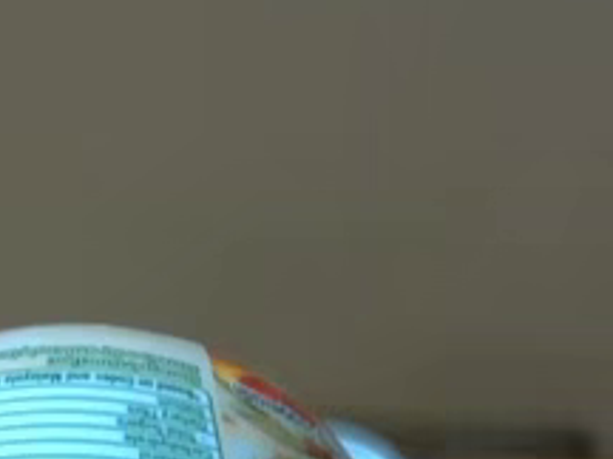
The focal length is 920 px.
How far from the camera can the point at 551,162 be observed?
259 mm

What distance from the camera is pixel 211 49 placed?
232mm

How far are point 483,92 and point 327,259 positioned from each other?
6.8 cm

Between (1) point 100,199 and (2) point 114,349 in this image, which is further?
(1) point 100,199

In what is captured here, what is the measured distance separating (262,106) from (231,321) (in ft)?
0.277

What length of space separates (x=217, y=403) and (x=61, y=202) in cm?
19.0

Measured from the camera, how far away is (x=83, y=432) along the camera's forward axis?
0.257ft

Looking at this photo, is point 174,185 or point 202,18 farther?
point 174,185

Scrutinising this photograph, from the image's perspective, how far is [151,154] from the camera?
25.4 cm

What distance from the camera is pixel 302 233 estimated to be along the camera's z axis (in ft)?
0.901

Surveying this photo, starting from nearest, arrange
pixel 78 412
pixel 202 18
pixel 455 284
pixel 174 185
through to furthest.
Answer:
pixel 78 412 < pixel 202 18 < pixel 174 185 < pixel 455 284

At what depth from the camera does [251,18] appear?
227 mm

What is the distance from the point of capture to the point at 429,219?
0.891 feet

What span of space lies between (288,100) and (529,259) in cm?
8.7

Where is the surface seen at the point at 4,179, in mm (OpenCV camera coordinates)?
(-88, -15, 260)

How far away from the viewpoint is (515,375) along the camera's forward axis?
0.318 metres

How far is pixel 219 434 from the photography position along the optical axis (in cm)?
8.4

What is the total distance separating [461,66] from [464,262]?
0.066 m

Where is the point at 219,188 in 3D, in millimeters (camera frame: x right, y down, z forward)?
(-25, -12, 263)

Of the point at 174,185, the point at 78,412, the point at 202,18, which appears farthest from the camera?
the point at 174,185

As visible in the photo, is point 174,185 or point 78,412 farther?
point 174,185

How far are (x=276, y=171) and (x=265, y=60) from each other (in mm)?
35

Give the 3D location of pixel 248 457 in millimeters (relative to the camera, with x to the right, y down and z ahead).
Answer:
(-5, 21, 83)
